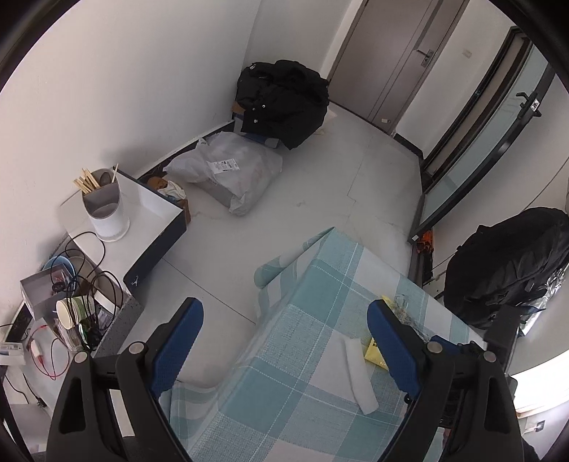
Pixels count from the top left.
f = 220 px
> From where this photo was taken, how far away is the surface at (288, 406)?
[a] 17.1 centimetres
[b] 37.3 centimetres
[a] 17.1 centimetres
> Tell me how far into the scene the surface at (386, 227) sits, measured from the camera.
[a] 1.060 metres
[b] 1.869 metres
[a] 1.060 metres
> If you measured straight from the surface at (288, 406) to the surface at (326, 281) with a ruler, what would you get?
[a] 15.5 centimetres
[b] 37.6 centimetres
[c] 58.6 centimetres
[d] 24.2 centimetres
[a] 15.5 centimetres
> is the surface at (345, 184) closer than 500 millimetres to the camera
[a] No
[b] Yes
[a] No
